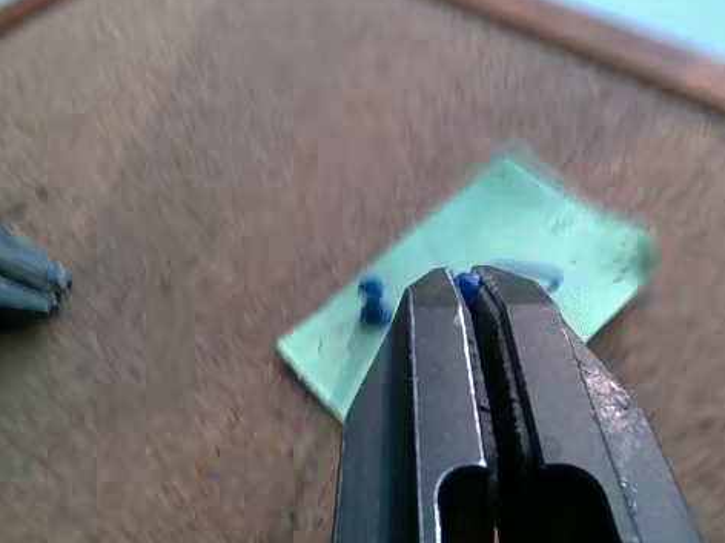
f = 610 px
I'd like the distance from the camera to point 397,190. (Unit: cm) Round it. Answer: 17 cm
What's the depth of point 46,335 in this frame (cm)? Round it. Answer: 16 cm
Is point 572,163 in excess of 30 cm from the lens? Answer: no
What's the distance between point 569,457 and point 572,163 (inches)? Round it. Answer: 5 in
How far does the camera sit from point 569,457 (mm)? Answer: 60 mm
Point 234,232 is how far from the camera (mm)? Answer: 170 mm
